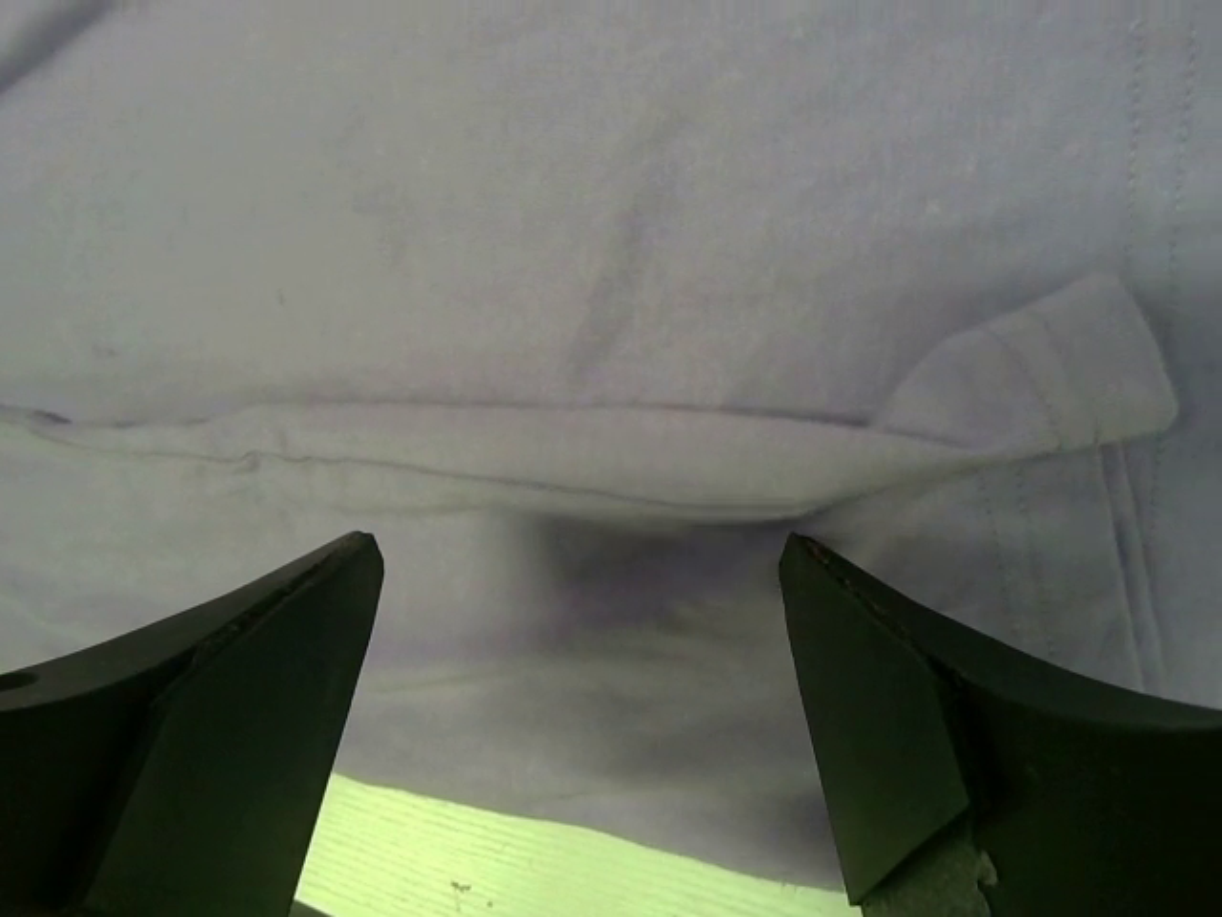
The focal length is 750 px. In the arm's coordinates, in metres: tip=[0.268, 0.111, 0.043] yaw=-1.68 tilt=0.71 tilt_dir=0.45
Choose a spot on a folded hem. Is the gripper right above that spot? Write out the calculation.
Folded hem: pixel (1030, 384)
Spot straight below the gripper: (638, 506)
Error right in the image ≈ 0.077 m
Error up in the image ≈ 0.036 m
Image right, in the arm's axes = (cos(yaw), sin(yaw)) = (cos(-1.68), sin(-1.68)) = (-0.109, -0.994)
Image up, in the arm's axes = (-sin(yaw), cos(yaw)) = (0.994, -0.109)
Move = error right × image right + error up × image up = 0.077 × (-0.109, -0.994) + 0.036 × (0.994, -0.109) = (0.027, -0.080) m
New position = tip + move = (0.268, 0.111) + (0.027, -0.080) = (0.295, 0.031) m
Distance to move = √(0.027² + (-0.080)²) = 0.084 m
Lined up (within 0.02 m)? 0.084 ≥ 0.02, so no
